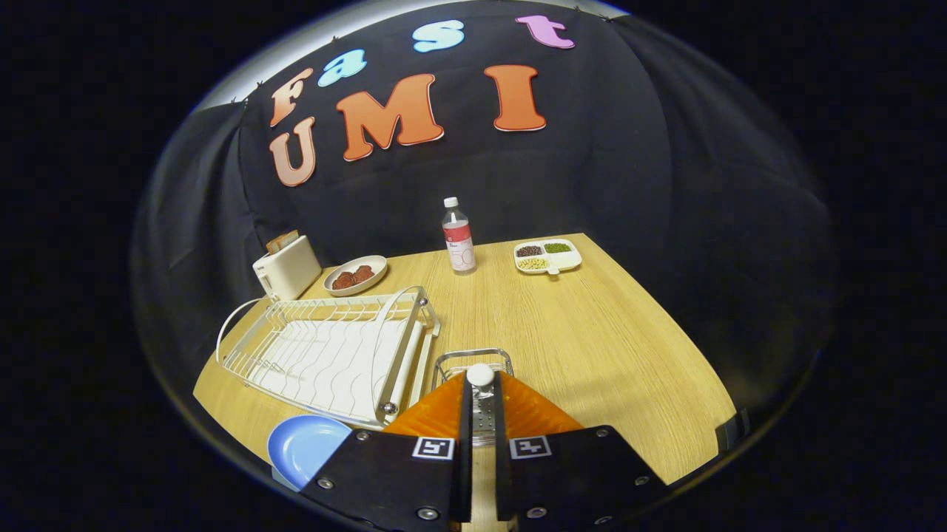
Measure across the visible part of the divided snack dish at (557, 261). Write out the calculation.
Physical span ≈ 15.5 cm
Edges: (513, 256), (580, 256)
Span in pixels = 580 - 513 = 67 px
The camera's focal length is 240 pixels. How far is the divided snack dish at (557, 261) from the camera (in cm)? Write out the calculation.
Depth = focal length * physical span / span in pixels = 240 * 15.5 / 67 = 55.5 cm
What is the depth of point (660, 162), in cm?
52.5
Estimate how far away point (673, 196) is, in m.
0.569
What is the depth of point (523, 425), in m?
0.082
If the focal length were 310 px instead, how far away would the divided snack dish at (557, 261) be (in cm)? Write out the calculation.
Depth = focal length * physical span / span in pixels = 310 * 15.5 / 67 = 71.7 cm
